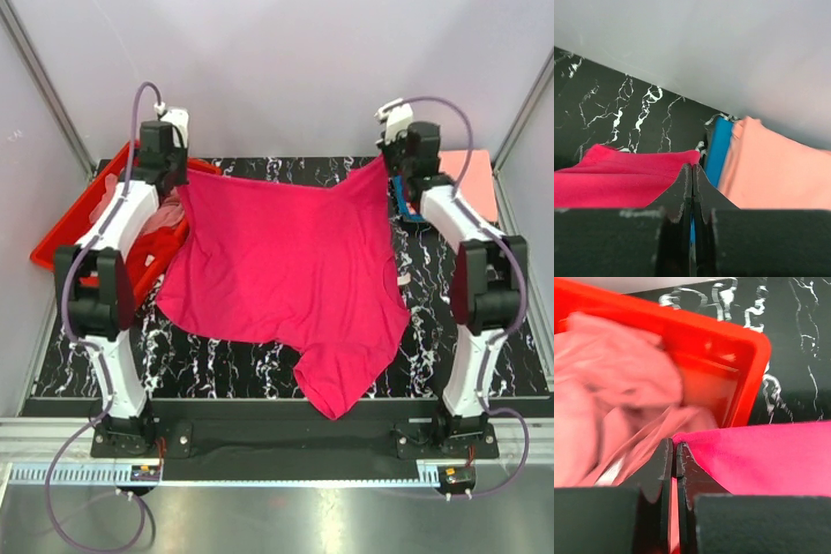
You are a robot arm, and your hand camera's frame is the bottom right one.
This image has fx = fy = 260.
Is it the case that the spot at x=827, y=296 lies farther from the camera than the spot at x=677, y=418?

Yes.

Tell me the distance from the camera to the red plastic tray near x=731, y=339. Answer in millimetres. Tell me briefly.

About 253 millimetres from the camera.

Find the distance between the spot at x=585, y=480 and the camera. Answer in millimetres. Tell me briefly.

248 millimetres, roughly.

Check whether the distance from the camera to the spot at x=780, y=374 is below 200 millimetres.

No.

